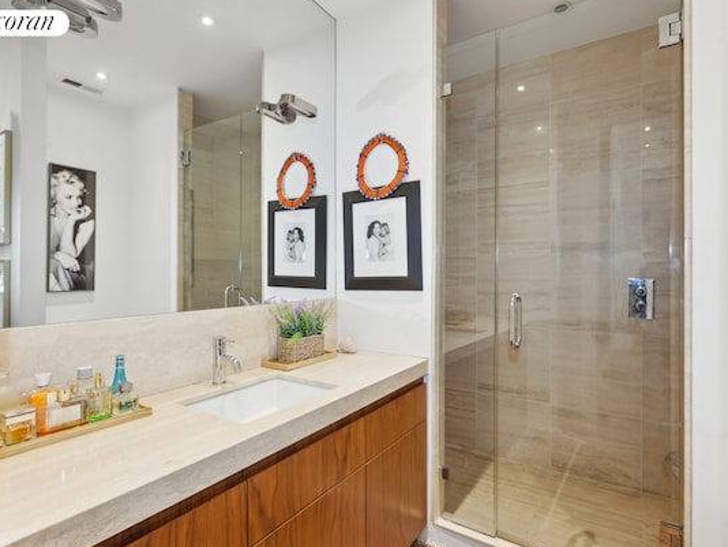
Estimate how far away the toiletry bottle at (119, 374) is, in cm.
117.1
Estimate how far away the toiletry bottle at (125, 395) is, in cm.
114.2
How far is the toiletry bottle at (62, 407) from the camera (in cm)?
102.4
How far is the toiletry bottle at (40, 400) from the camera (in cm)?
99.4
